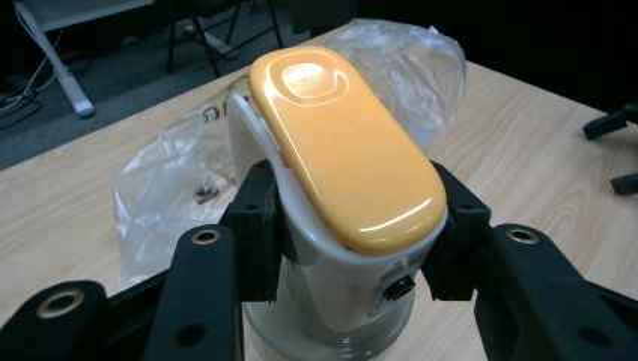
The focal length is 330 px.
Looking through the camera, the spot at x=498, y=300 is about 7.1 cm away.
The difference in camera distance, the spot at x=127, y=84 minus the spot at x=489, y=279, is 156.9 cm.
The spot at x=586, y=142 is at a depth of 41.4 cm.
